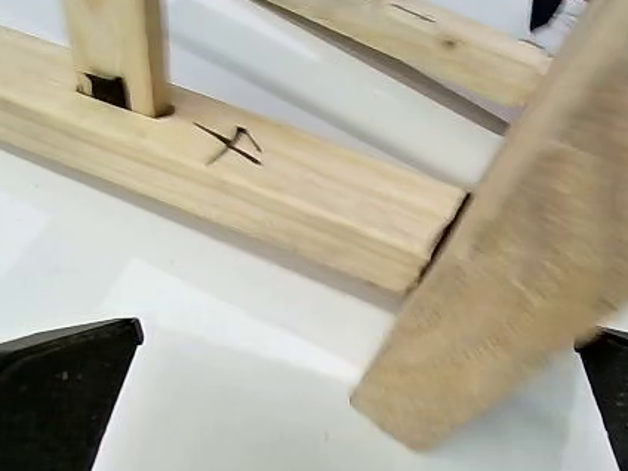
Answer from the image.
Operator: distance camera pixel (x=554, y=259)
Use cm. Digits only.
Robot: 6.9
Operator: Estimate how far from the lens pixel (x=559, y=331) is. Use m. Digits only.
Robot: 0.075
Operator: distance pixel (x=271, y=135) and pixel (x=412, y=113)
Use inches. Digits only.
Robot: 4.7
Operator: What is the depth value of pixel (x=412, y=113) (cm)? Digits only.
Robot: 23.8
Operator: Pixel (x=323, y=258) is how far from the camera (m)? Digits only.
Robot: 0.131
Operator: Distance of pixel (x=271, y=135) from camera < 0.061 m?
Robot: No
